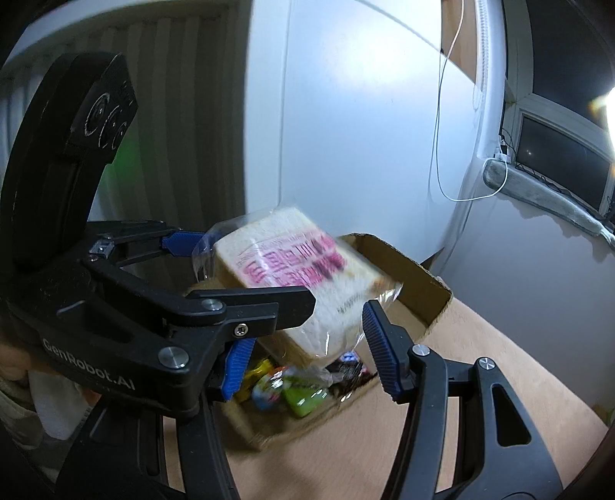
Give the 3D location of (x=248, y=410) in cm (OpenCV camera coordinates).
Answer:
(-5.3, 14.9, 16.9)

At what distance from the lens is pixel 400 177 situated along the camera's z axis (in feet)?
1.200

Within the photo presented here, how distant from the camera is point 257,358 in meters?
0.198

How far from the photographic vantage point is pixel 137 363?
0.040 meters

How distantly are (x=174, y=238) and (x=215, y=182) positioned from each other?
204 mm

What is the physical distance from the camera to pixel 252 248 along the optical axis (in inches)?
5.66

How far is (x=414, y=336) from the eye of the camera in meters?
0.249

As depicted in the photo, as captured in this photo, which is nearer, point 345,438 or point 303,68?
point 345,438

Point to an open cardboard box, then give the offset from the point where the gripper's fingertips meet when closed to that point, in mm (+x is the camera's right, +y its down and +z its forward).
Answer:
(404, 265), offset (124, -7, 163)

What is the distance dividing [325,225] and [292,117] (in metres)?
0.149

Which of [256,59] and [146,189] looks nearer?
[256,59]

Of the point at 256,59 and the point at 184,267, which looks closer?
the point at 256,59

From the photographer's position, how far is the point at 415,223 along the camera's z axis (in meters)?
0.480

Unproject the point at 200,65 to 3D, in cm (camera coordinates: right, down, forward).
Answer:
(-13.6, -22.4, 21.3)

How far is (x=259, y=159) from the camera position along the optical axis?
205 mm

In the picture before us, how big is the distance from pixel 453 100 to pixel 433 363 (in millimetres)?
519

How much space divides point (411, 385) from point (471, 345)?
262 mm

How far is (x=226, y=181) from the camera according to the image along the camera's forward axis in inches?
10.10

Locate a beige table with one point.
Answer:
(512, 359)
